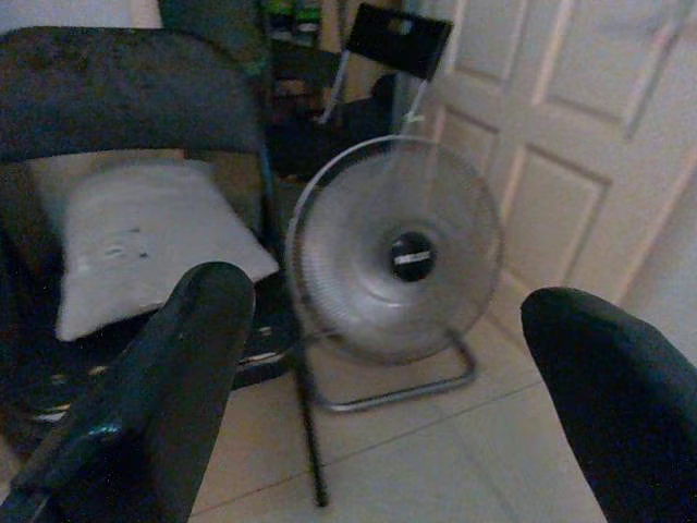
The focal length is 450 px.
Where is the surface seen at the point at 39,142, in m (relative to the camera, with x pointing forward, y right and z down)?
(0.625, -0.435, -0.166)

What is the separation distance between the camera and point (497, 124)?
1033mm

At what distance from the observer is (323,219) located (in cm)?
79.4

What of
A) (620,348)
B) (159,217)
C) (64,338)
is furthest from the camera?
(159,217)

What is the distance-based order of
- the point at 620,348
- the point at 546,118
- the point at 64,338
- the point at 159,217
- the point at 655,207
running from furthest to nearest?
the point at 546,118 > the point at 655,207 > the point at 159,217 > the point at 64,338 > the point at 620,348

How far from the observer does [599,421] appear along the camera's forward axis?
75mm

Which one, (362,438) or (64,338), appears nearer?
(64,338)

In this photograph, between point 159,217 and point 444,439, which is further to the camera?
point 444,439

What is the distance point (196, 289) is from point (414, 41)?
1.04m

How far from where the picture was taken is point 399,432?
900 mm

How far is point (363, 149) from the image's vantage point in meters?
0.81

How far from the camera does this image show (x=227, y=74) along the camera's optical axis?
2.267 ft

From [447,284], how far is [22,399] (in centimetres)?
67.6

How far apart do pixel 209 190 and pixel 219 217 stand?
7.1cm

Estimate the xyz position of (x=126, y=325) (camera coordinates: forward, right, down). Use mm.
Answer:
(612, -307, 88)

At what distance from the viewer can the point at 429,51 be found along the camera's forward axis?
955 millimetres

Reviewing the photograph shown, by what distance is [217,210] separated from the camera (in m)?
0.68

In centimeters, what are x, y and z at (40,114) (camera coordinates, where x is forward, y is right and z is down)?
(61.8, -42.9, -20.1)

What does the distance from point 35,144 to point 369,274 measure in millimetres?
544

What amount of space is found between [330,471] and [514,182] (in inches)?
28.59

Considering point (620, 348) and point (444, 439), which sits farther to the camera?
point (444, 439)

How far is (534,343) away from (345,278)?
2.348 ft

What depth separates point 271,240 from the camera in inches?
29.58
